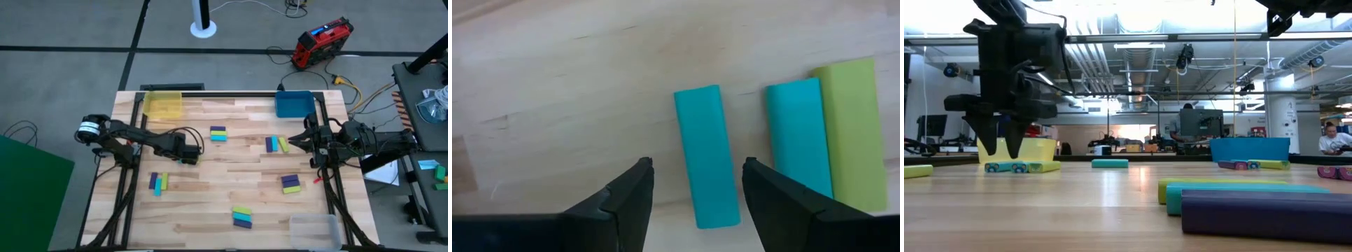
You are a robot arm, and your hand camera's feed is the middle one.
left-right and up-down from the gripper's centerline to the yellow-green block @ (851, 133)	8 cm right; 2 cm up
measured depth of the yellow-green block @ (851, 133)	11 cm
